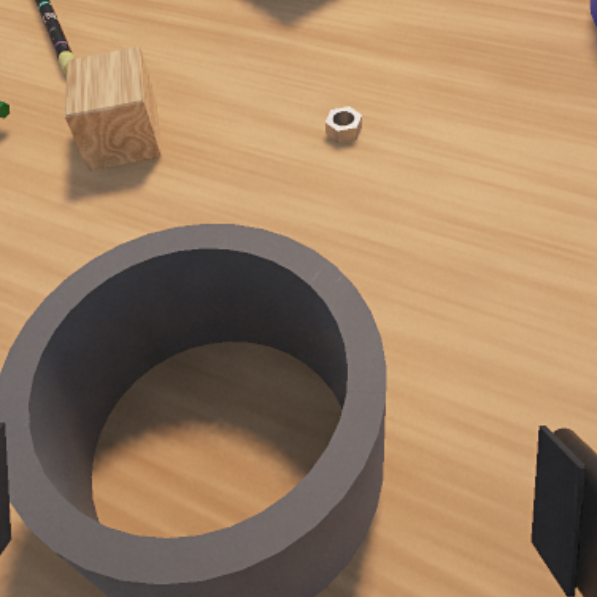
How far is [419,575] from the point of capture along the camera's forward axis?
185 millimetres

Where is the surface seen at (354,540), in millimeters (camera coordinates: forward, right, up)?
(181, 14, -60)

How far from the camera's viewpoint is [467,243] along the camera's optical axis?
0.244 metres

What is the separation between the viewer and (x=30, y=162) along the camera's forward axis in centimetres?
28.7

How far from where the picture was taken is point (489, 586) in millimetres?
182

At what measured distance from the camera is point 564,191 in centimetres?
25.4

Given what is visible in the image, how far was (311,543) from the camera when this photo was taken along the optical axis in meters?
0.152

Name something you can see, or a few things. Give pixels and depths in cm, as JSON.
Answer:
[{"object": "pen", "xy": [48, 13], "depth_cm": 33.8}, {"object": "nut", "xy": [343, 130], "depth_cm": 27.3}, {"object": "block", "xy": [111, 108], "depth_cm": 25.8}]

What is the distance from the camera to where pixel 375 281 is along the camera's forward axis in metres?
0.238

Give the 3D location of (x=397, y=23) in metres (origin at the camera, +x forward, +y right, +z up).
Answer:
(0.321, 0.046, 0.127)

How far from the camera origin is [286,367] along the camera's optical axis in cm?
22.2
